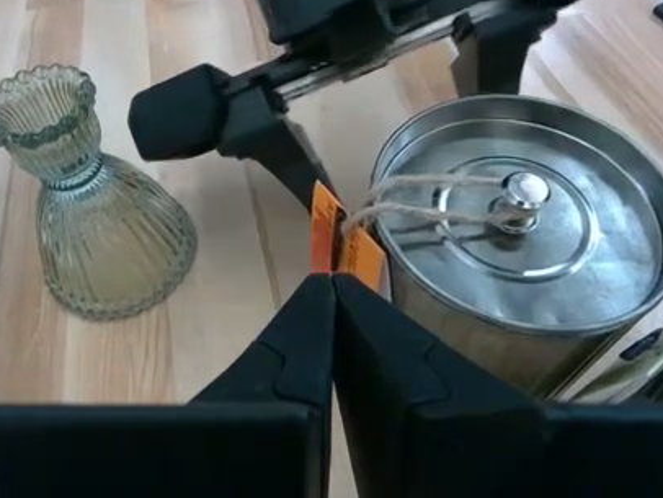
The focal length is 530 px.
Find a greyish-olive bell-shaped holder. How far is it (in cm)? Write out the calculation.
Pixel: (87, 195)
Endpoints: (37, 65), (144, 310)
Apparent size = sqrt((144 - 37)^2 + (310 - 65)^2) = 267 px
Physical size: about 10.9 cm
Depth = focal length * physical size / apparent size = 530 * 10.9 / 267 = 21.6 cm
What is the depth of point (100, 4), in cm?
40.1
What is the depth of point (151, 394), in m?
0.211
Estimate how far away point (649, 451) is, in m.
0.036
